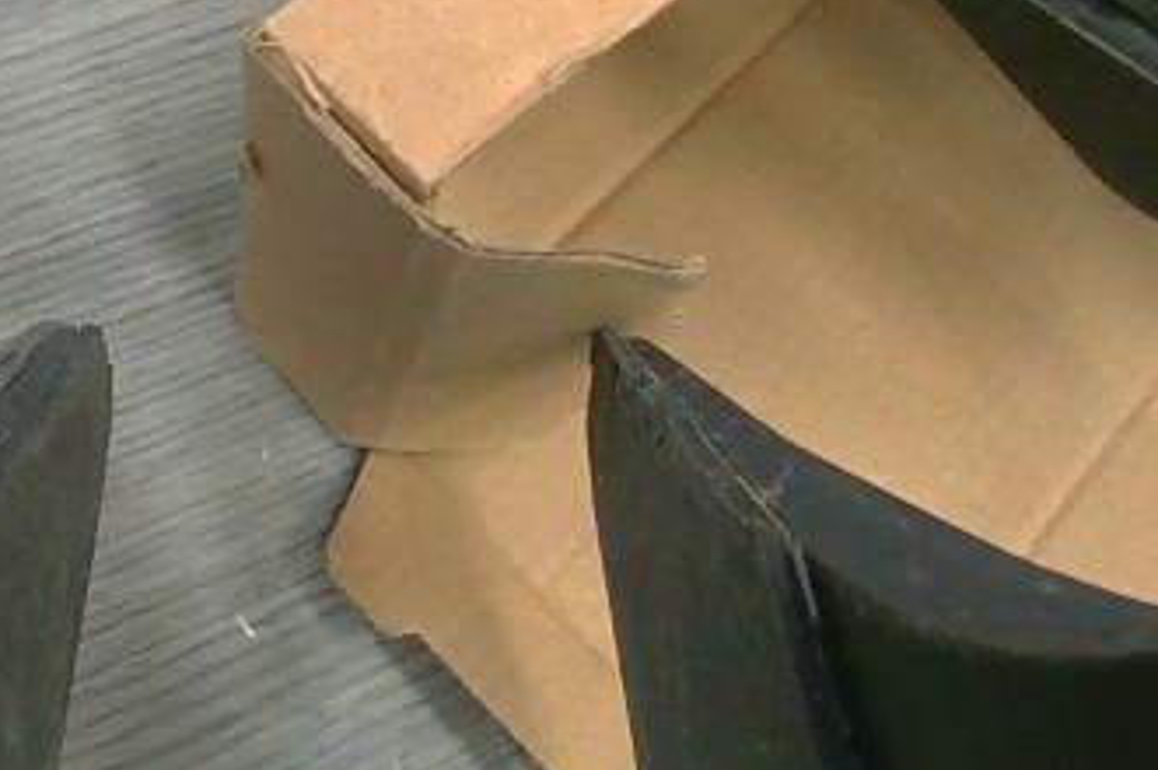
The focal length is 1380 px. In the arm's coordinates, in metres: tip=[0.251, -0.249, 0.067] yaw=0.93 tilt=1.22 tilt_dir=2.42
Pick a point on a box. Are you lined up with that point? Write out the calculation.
Box: at (627, 92)
Going straight down, the gripper lands at: (270, 446)
Error right in the image: about 0.057 m
Error up in the image: about 0.059 m
Image right, in the arm's axes = (cos(yaw), sin(yaw)) = (cos(0.93), sin(0.93)) = (0.598, 0.802)
Image up, in the arm's axes = (-sin(yaw), cos(yaw)) = (-0.802, 0.598)
Move = error right * image right + error up * image up = 0.057 * (0.598, 0.802) + 0.059 * (-0.802, 0.598) = (-0.013, 0.081) m
New position = tip + move = (0.251, -0.249) + (-0.013, 0.081) = (0.238, -0.168) m
Length of the move = sqrt((-0.013)^2 + 0.081^2) = 0.082 m
Lined up (within 0.02 m)? 0.082 >= 0.02, so no
